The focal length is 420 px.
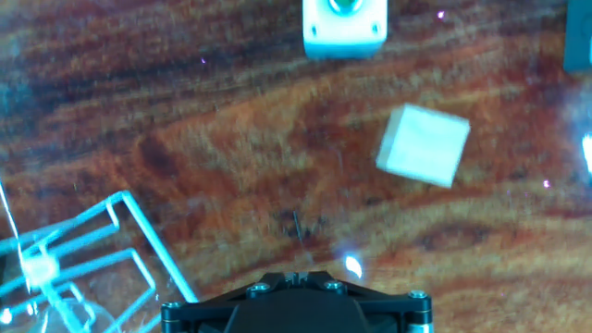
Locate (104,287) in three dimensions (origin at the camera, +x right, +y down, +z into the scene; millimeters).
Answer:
(-213, 124, 456)

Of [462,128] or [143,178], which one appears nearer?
[462,128]

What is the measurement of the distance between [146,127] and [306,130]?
6.62 inches

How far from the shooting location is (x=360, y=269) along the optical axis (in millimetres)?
444

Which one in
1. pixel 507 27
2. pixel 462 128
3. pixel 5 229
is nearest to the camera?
pixel 462 128

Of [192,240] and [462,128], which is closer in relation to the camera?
[462,128]

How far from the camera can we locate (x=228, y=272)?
450mm

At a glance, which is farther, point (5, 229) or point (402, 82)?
point (5, 229)

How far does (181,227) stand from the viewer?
44.8 centimetres

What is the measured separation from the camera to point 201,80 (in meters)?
0.43

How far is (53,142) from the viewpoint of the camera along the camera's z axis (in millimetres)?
445

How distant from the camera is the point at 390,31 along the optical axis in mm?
423

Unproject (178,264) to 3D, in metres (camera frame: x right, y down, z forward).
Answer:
(-0.130, 0.099, 0.451)

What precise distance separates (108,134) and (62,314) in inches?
8.05

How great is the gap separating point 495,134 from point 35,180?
485mm

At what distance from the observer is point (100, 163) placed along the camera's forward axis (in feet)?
1.46

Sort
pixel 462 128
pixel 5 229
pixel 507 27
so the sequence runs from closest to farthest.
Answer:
pixel 462 128, pixel 507 27, pixel 5 229

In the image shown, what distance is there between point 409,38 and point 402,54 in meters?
0.02

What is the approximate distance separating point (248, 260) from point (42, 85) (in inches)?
11.21

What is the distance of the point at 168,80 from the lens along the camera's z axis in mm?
435

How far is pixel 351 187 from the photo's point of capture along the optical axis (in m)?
0.44

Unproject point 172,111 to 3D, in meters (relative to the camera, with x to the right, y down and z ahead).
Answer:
(-0.133, -0.064, 0.438)

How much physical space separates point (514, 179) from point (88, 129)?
44.7cm
